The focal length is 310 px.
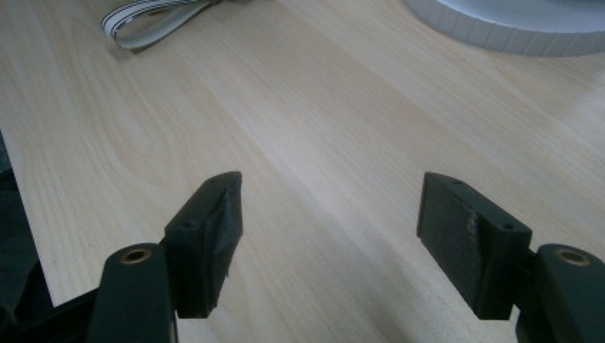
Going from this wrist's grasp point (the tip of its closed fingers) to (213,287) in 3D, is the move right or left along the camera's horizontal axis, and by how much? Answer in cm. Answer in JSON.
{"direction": "left", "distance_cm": 2.9}

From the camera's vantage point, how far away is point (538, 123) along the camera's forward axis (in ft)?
0.505

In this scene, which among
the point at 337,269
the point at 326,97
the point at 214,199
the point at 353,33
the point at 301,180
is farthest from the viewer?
the point at 353,33

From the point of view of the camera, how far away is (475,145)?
0.151 m

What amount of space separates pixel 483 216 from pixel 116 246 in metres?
0.145

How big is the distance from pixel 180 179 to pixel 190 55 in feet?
0.292

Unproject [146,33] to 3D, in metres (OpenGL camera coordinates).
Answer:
(-0.104, 0.092, -0.205)

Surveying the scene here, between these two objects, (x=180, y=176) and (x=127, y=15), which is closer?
(x=180, y=176)

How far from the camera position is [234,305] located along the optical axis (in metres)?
0.124

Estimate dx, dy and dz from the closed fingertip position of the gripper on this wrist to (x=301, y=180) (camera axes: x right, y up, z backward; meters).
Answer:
(-0.009, 0.002, -0.036)

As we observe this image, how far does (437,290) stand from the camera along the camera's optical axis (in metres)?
0.121

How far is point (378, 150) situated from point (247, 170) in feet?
0.214

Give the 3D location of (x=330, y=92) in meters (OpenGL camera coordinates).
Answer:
(0.016, 0.044, -0.173)

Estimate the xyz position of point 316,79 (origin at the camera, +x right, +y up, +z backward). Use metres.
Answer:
(0.008, 0.053, -0.178)

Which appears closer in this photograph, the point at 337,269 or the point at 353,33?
the point at 337,269

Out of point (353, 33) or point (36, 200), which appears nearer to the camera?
point (36, 200)

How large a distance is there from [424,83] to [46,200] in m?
0.205

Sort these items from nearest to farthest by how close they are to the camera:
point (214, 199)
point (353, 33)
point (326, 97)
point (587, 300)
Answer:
1. point (587, 300)
2. point (214, 199)
3. point (326, 97)
4. point (353, 33)

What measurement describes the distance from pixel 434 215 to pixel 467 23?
144 millimetres

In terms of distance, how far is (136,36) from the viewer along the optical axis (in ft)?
0.664

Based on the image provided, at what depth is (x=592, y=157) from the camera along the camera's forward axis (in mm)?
143

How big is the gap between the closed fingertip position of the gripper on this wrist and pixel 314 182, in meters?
0.035

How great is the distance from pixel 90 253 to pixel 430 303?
146 mm

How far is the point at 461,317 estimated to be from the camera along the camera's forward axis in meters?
0.116

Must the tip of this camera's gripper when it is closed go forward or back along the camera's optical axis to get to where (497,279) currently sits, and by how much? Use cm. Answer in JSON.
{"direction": "back", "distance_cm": 4.4}

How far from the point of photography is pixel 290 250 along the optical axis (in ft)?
0.435

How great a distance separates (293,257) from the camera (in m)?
0.131
